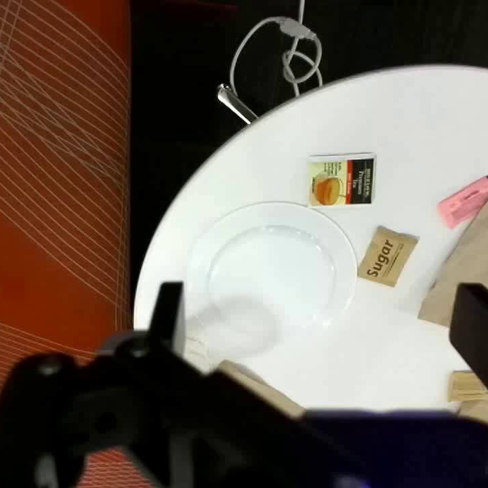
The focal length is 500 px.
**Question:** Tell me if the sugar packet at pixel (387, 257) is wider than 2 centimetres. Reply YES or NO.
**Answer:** YES.

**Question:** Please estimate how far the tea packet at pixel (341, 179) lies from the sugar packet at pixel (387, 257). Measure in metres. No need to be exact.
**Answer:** They're about 0.11 metres apart.

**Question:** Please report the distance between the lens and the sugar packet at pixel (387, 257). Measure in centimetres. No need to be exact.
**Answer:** It's roughly 54 centimetres from the lens.

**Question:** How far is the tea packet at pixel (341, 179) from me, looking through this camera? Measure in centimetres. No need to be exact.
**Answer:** Looks like 50 centimetres.

